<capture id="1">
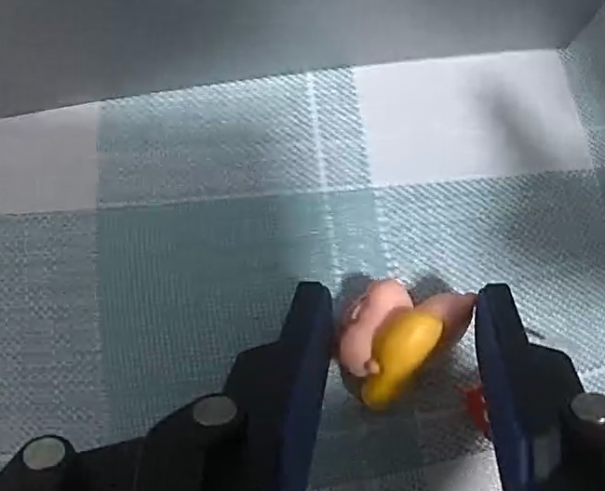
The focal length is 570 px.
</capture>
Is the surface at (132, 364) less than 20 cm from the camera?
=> yep
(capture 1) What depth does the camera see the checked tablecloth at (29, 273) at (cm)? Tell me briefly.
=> About 13.1 cm.
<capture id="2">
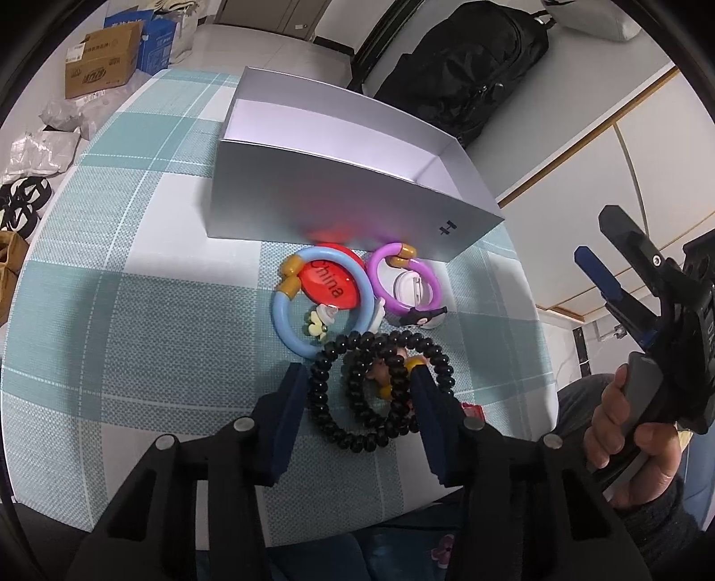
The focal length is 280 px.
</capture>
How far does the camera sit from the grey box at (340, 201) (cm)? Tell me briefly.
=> Depth: 12.8 cm.
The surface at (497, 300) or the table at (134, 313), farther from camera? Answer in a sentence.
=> That would be the surface at (497, 300).
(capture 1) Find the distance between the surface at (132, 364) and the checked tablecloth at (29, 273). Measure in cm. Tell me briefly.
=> Best guess: 3.4 cm.
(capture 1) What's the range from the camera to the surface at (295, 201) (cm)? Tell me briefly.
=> Roughly 14.4 cm from the viewpoint.
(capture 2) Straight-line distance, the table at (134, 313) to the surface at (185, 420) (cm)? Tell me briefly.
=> Estimated: 5.4 cm.
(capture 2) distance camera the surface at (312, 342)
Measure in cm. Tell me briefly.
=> Approximately 13.6 cm.
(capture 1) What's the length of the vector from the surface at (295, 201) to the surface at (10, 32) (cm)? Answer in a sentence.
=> The distance is about 8.0 cm.
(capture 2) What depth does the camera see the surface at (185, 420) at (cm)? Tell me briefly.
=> Roughly 9.2 cm from the viewpoint.
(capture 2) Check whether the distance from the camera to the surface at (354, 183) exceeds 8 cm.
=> yep
